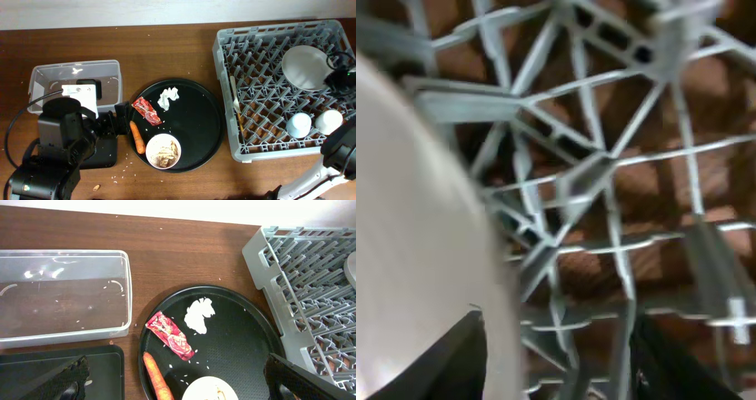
1. Which direction, left or right, aligns the end effector with the wrapper at (171, 335)?
left
2. Where is the carrot at (156, 378) left-right relative to the gripper fingers, and how far? Don't use digits.
left by forty-five millimetres
3. how much further forward from the fingertips to the carrot at (156, 378)
Don't use digits.
one hundred ninety-three millimetres
